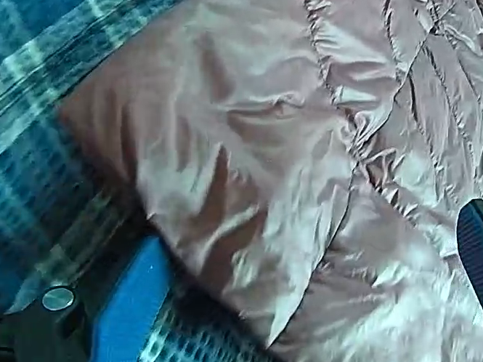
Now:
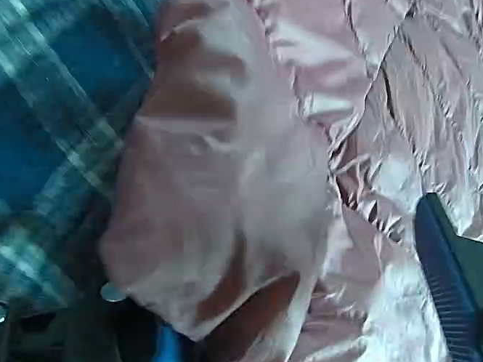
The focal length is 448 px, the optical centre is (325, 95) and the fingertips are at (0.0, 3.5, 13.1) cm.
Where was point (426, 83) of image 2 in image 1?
[444, 94]
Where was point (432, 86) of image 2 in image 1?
[448, 97]
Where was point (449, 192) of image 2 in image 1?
[457, 194]
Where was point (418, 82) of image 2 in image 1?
[437, 91]
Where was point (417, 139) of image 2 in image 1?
[435, 141]
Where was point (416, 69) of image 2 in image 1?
[436, 80]
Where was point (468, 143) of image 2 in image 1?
[476, 153]
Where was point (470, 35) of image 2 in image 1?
out of view
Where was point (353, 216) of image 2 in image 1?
[379, 198]
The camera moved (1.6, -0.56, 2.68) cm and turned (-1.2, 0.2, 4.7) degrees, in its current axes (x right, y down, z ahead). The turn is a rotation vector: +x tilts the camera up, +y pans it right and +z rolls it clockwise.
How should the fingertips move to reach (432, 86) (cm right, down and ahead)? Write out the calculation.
Match in image 1: (448, 97)
Lens distortion: too large to triangulate
Estimated depth ≈ 23.5 cm
Right of the camera = (x - centre x) * depth / focal length = (432 - 325) * 23.5 / 448 = 5.6 cm
Down from the camera = (y - centre y) * depth / focal length = (86 - 95) * 23.5 / 448 = -0.5 cm
Offset = (right, down, depth) - fingertips = (5.6, -0.5, 23.5) - (0.0, 3.5, 13.1) = (5.6, -4.0, 10.4) cm
Would the fingertips close on that exact spot? no
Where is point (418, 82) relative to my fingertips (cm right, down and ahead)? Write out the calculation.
Match in image 1: (437, 91)
Lens distortion: too large to triangulate
Estimated depth ≈ 22.2 cm
Right of the camera = (x - centre x) * depth / focal length = (418 - 325) * 22.2 / 448 = 4.6 cm
Down from the camera = (y - centre y) * depth / focal length = (82 - 95) * 22.2 / 448 = -0.6 cm
Offset = (right, down, depth) - fingertips = (4.6, -0.6, 22.2) - (0.0, 3.5, 13.1) = (4.6, -4.1, 9.1) cm
Would the fingertips close on that exact spot? no
